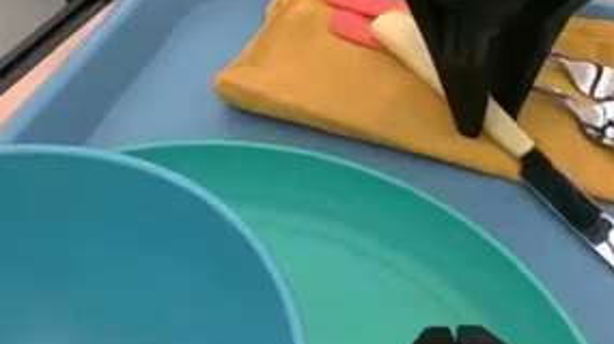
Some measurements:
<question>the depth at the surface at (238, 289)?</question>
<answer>about 178 millimetres</answer>
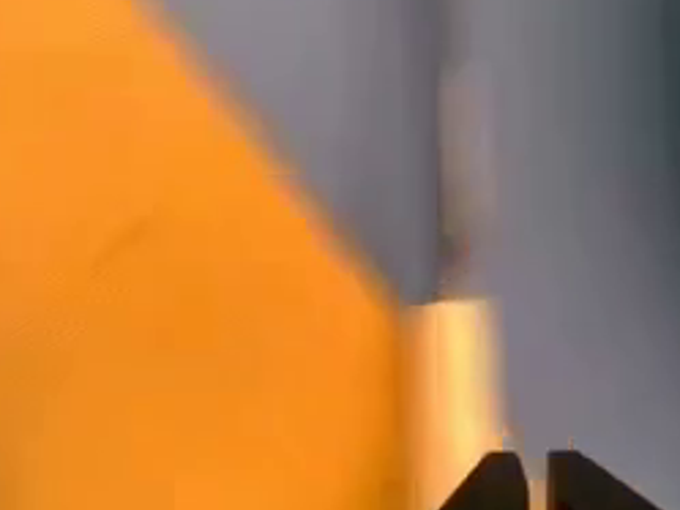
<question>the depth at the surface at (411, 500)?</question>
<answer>about 119 millimetres</answer>
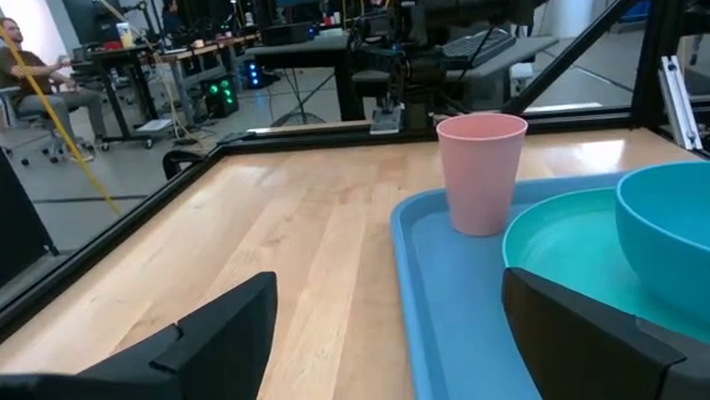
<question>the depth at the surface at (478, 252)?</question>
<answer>about 373 millimetres</answer>
